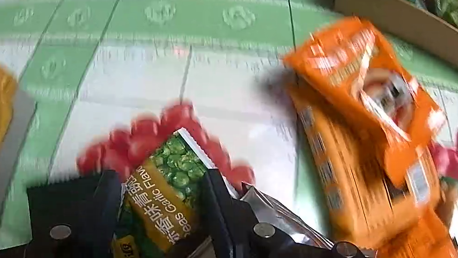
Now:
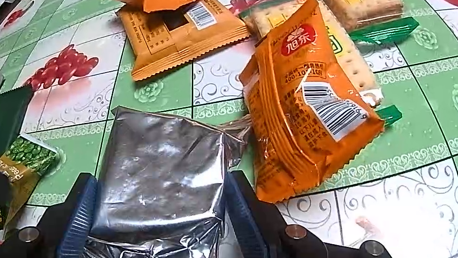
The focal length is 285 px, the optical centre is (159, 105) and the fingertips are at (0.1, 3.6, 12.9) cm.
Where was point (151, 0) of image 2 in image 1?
[395, 151]
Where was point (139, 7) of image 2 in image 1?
[355, 130]
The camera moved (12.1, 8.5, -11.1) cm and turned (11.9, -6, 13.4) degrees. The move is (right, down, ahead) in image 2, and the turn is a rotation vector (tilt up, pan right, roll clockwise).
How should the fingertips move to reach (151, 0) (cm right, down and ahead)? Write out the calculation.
Same point in image 1: (395, 151)
Lens distortion: too large to triangulate
Estimated depth ≈ 18.9 cm
Right of the camera ≈ -0.6 cm
Down from the camera ≈ -7.3 cm
From the fingertips = (right, down, depth) − fingertips = (-0.6, -7.3, 18.9) − (0.1, 3.6, 12.9) = (-0.7, -10.9, 6.0) cm
Would closing now pinch that exact spot? no
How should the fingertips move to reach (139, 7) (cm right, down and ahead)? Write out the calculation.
Same point in image 1: (355, 130)
Lens distortion: too large to triangulate
Estimated depth ≈ 21.2 cm
Right of the camera ≈ -1.5 cm
Down from the camera ≈ -7.6 cm
From the fingertips = (right, down, depth) − fingertips = (-1.5, -7.6, 21.2) − (0.1, 3.6, 12.9) = (-1.6, -11.2, 8.3) cm
Would closing now pinch that exact spot? no
